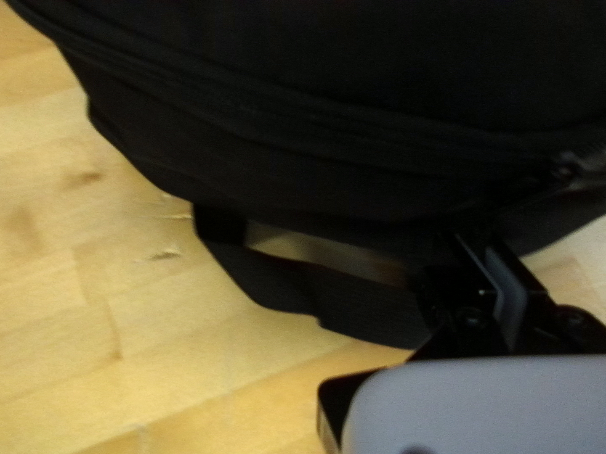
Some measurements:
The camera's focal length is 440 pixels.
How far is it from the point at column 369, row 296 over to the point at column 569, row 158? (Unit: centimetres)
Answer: 8.5
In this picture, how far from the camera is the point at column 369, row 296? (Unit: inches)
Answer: 7.1
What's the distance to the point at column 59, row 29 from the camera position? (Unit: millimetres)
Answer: 123
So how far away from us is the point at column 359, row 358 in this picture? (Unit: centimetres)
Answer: 19.5
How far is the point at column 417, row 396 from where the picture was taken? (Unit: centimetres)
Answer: 7.5
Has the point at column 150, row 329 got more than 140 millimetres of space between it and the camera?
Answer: yes
